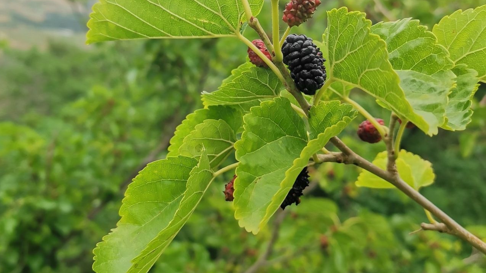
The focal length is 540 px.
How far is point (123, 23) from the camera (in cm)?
19.9
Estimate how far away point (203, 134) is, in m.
0.198
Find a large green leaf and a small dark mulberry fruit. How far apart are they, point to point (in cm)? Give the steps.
Large green leaf: pixel (143, 230), depth: about 19.1 cm
Small dark mulberry fruit: pixel (304, 62), depth: about 19.4 cm
Gap in the image plane: about 8.3 cm
Depth gap = 19.4 - 19.1 = 0.3 cm
Distance = sqrt(gap in the image plane^2 + depth gap^2) = sqrt(8.3^2 + 0.3^2) = 8.3 cm
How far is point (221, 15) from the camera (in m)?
0.195
